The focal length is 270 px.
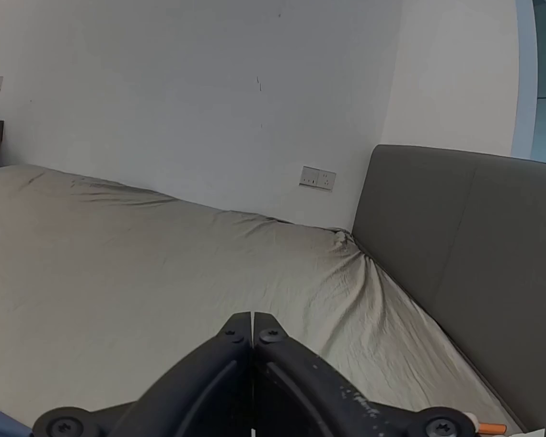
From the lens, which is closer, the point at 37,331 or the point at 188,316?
the point at 37,331

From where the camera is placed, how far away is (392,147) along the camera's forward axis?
1.111m

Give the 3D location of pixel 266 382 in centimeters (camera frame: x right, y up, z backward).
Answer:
(-0.2, -5.5, -8.1)

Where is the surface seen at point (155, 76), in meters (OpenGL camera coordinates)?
(-0.587, 0.701, -1.148)

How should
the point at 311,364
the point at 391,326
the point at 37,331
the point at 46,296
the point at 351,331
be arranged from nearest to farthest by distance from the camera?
the point at 311,364 < the point at 37,331 < the point at 46,296 < the point at 351,331 < the point at 391,326

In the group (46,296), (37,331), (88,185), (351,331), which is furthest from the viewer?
(88,185)

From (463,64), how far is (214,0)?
118.5cm

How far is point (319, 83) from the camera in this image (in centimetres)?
123.0

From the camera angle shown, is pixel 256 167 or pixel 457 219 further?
pixel 256 167

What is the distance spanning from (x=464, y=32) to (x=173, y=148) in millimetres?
1389

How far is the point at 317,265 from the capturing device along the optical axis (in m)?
0.947

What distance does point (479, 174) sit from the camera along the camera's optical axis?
1.919 feet

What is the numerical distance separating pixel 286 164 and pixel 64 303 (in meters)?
1.120

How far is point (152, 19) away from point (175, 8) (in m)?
0.132

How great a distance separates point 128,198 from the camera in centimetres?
112.6

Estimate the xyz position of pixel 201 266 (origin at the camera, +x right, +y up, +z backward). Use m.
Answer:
(-0.201, -0.139, -0.746)

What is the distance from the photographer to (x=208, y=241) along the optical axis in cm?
93.3

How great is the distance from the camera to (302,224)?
1423 mm

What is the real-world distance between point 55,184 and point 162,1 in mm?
1086

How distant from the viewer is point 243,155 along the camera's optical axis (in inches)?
51.25

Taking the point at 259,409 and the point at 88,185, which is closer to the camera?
the point at 259,409

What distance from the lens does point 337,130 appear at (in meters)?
1.303

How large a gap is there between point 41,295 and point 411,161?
1.185 metres
